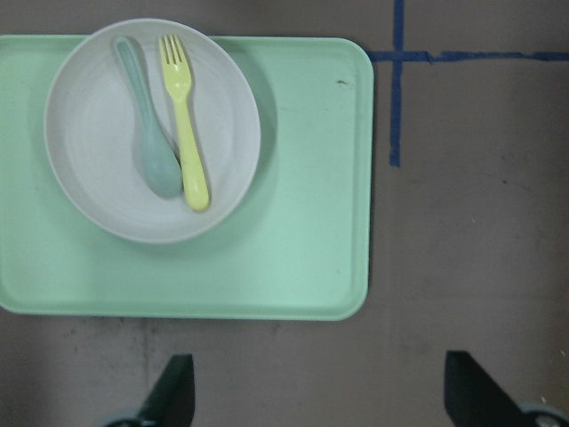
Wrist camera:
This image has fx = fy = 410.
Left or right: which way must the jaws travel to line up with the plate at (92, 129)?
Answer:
For the plate at (92, 129), it's left.
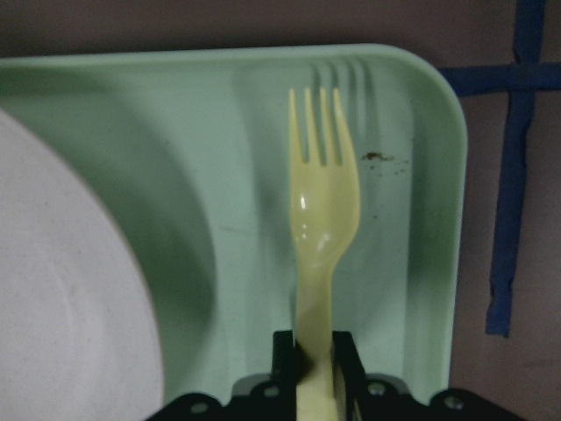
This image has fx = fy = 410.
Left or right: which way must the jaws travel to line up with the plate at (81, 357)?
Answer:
For the plate at (81, 357), it's left.
